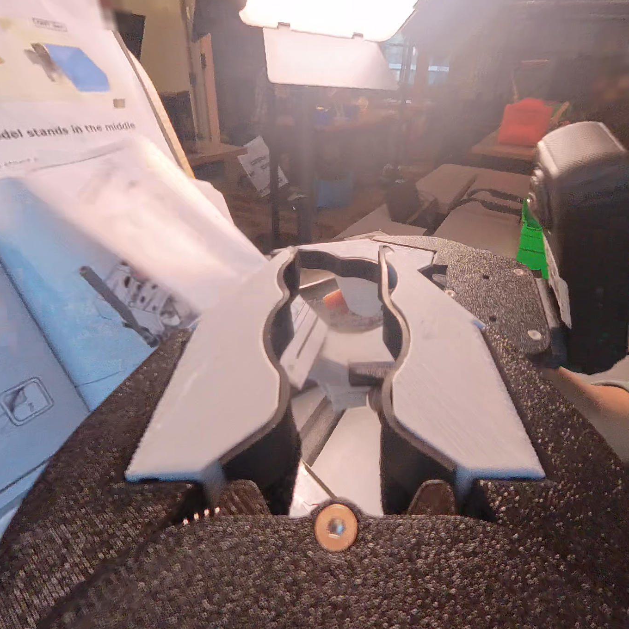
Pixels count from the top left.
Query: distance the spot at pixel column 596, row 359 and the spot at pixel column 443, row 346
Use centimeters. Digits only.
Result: 13.2
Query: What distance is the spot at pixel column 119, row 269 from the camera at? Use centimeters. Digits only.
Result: 20.2
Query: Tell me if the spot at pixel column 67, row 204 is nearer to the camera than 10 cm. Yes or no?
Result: No
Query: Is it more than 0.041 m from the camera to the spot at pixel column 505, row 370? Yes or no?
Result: Yes
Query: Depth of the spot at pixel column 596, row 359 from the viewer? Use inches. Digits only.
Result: 6.6
